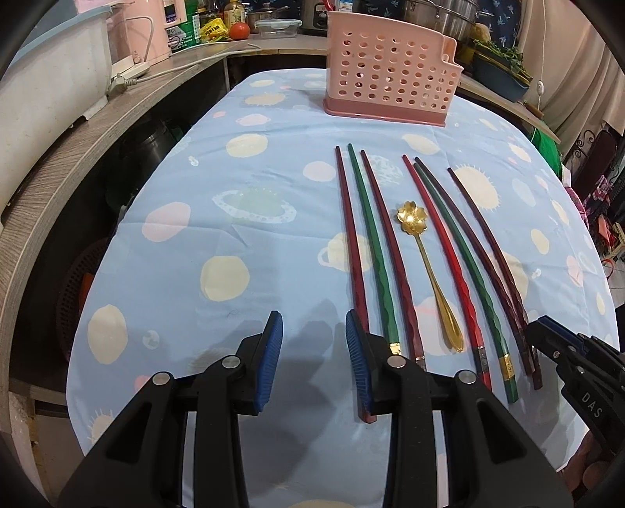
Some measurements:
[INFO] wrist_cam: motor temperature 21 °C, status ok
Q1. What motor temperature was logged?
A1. 21 °C

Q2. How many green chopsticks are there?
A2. There are two green chopsticks.

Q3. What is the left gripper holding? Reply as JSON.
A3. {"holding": null}

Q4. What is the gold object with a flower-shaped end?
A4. A spoon

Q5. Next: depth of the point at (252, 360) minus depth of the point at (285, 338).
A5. -5.5 cm

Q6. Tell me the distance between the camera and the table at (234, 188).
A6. 19.8 cm

